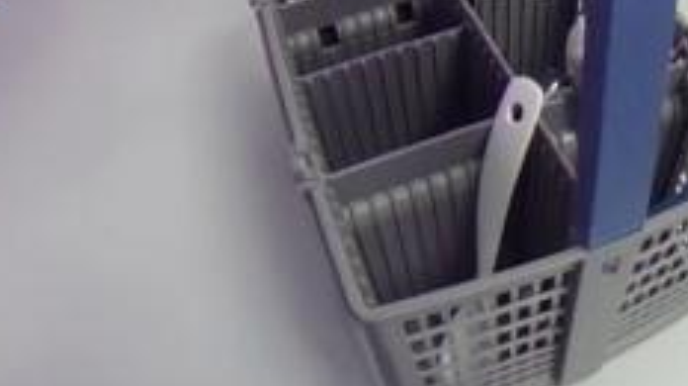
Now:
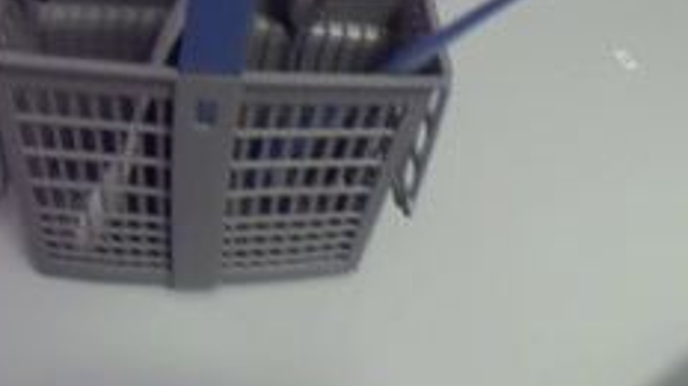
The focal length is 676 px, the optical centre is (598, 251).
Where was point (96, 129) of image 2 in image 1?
[492, 316]
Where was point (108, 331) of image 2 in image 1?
out of view
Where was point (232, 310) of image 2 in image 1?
[612, 379]
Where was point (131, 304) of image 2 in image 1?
out of view
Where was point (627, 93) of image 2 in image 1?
out of view
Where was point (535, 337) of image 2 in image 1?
out of view
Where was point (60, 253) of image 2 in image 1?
out of view
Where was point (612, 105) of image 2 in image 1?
out of view
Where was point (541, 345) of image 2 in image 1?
out of view
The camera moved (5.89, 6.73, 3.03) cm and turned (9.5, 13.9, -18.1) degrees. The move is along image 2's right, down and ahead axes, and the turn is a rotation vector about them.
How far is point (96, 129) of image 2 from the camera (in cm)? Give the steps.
Match in image 1: (492, 316)
Lens distortion: too large to triangulate
Depth: about 15.2 cm
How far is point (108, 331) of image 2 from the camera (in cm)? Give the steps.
Match in image 1: out of view, so can't triangulate
Depth: about 20.7 cm
